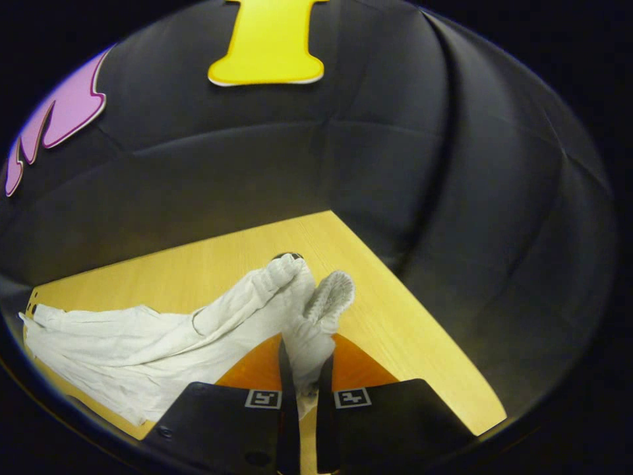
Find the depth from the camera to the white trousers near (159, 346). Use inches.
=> about 6.3 in
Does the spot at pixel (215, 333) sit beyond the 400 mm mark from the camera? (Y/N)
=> N
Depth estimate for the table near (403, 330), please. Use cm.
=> about 20.3 cm
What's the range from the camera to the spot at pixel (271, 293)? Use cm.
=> about 21.3 cm
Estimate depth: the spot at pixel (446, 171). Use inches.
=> about 13.7 in
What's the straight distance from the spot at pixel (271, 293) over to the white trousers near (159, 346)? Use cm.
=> about 15.9 cm
